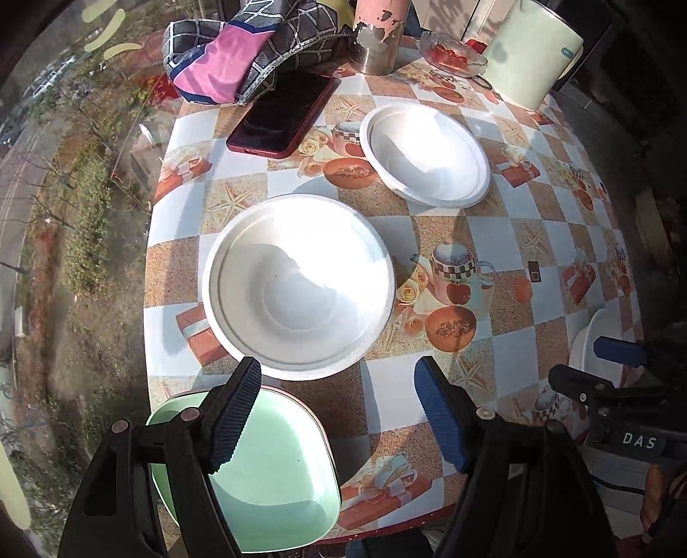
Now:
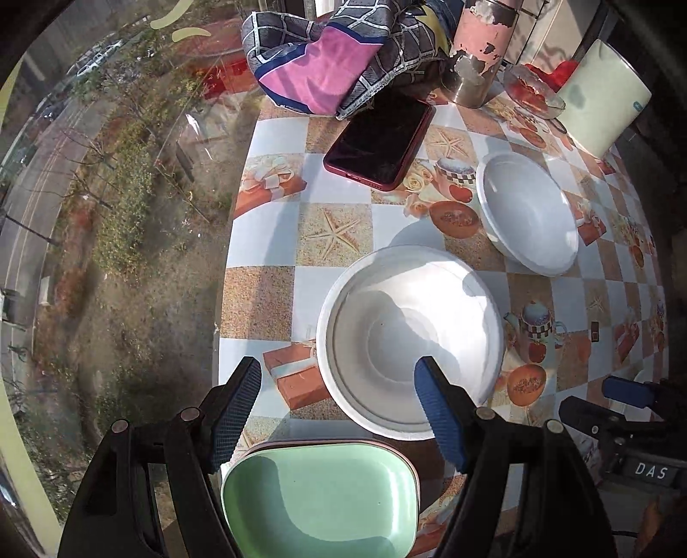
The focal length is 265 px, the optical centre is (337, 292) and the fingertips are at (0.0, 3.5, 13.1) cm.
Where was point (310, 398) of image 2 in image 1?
[217, 353]
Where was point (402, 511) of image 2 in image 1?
[321, 469]
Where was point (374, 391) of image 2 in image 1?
[270, 339]
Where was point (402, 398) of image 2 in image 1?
[300, 343]
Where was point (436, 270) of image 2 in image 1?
[318, 216]
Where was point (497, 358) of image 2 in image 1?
[390, 293]
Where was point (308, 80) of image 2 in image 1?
[209, 75]
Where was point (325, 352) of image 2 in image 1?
[209, 302]
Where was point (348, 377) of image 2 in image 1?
[239, 326]
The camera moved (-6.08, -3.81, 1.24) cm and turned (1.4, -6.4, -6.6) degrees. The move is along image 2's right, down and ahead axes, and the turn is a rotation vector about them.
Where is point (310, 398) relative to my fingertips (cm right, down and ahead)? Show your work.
Same point in image 1: (217, 353)
Lens distortion: too large to triangulate
Depth ≈ 19.7 cm
Right of the camera ≈ -2.1 cm
Down from the camera ≈ 8.4 cm
From the fingertips = (right, down, depth) − fingertips = (-2.1, 8.4, 19.7) − (0.0, 3.5, 13.1) = (-2.1, 4.9, 6.6) cm
Would closing now pinch that exact spot? no
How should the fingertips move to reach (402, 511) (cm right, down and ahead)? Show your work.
Same point in image 1: (321, 469)
Lens distortion: too large to triangulate
Depth ≈ 15.2 cm
Right of the camera ≈ 5.2 cm
Down from the camera ≈ 17.4 cm
From the fingertips = (right, down, depth) − fingertips = (5.2, 17.4, 15.2) − (0.0, 3.5, 13.1) = (5.2, 13.9, 2.1) cm
Would closing now pinch that exact spot? no
